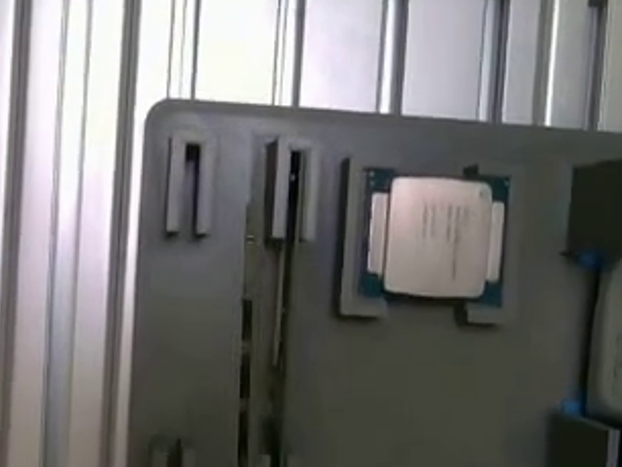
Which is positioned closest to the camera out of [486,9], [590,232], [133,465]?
[133,465]

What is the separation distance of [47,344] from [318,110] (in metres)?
0.13

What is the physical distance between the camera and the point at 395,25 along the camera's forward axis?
0.32 m

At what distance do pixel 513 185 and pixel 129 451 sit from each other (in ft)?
0.56

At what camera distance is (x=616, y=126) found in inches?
13.22

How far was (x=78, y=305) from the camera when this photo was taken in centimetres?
29.0

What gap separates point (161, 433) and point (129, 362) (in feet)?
0.10

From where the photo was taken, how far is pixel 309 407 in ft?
0.97

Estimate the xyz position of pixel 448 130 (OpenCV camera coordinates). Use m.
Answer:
(0.049, -0.037, 0.313)

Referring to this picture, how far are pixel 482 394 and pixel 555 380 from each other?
0.095ft

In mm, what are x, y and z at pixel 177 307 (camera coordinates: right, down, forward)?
(-48, 27, 287)

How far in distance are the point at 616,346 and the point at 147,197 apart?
0.17 m

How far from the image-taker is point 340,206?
0.30 metres

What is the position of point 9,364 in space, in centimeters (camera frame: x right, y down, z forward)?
(-11.2, 4.9, 28.3)

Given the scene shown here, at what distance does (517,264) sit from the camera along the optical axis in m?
0.31

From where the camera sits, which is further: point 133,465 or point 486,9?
point 486,9

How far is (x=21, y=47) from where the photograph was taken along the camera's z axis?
0.29 metres

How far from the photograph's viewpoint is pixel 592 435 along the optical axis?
290 millimetres

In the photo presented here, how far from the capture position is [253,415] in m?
0.29

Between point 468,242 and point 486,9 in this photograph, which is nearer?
point 468,242

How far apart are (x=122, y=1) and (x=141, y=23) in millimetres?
11

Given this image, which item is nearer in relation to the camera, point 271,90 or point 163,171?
point 163,171

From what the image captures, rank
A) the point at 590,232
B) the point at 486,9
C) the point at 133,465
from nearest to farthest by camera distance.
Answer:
the point at 133,465, the point at 590,232, the point at 486,9
